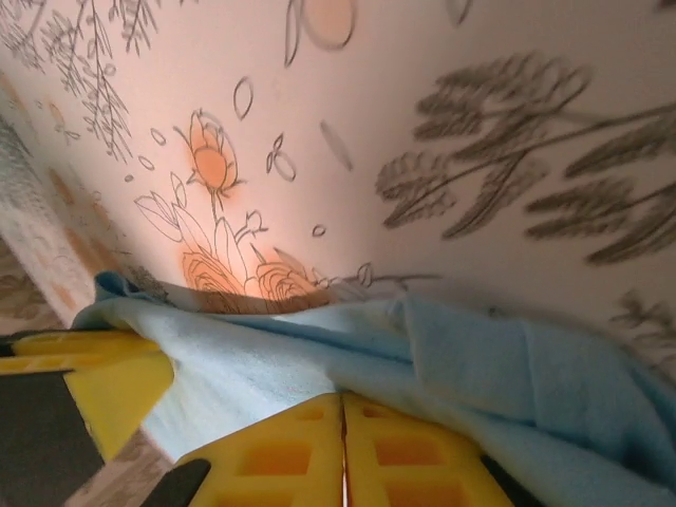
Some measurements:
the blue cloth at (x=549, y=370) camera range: 0.058 m
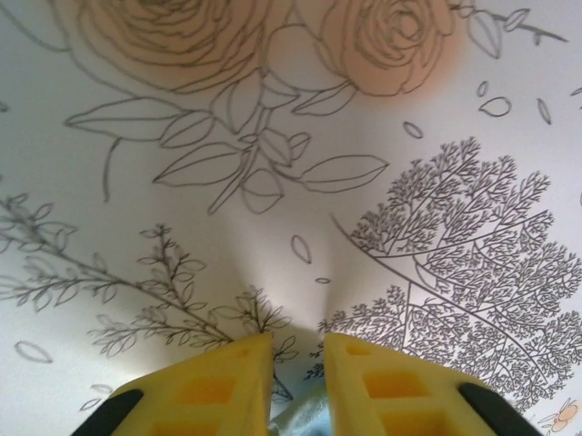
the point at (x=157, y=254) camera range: 0.075 m
